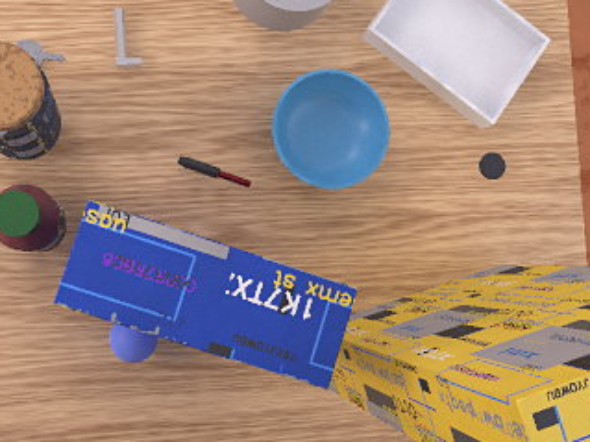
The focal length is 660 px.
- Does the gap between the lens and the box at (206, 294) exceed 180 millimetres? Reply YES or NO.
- YES
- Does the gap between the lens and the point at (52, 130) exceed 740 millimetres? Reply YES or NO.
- NO
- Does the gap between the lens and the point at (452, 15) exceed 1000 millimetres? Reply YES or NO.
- NO
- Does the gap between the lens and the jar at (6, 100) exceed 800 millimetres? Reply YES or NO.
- NO
